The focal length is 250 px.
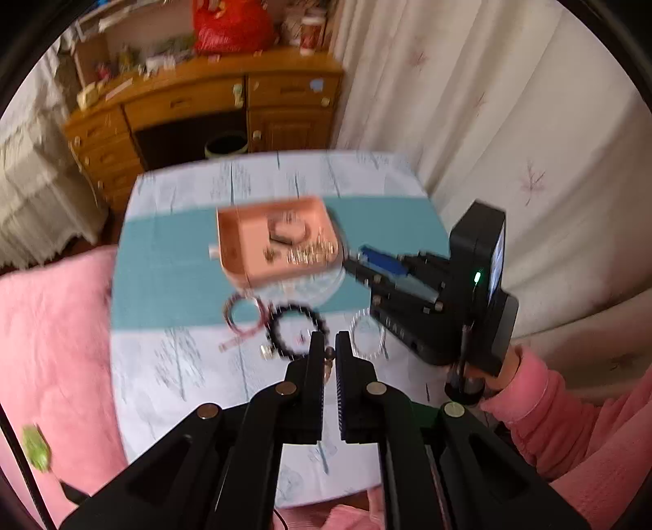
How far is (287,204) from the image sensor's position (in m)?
0.413

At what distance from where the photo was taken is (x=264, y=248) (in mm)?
411

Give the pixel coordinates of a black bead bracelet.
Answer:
(297, 334)

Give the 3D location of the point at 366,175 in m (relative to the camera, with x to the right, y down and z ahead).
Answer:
(0.093, -0.226, 0.523)

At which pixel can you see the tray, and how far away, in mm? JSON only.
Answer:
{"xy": [241, 244], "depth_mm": 409}

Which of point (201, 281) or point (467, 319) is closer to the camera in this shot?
point (467, 319)

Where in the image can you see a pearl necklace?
[328,356]

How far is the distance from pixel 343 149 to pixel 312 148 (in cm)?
19.1

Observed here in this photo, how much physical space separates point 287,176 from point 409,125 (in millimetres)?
353

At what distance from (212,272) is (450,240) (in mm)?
360

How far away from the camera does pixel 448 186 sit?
486mm

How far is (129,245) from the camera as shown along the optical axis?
375 millimetres

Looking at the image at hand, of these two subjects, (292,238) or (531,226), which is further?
(292,238)

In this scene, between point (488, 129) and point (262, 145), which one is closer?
point (488, 129)

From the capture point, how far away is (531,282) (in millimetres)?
294

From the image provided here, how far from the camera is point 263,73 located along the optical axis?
0.632 meters

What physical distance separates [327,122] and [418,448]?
1085mm

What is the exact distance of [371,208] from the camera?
0.484 metres

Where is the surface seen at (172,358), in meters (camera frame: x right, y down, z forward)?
(-0.233, 0.126, 0.318)

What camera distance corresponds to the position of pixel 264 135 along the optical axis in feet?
2.939
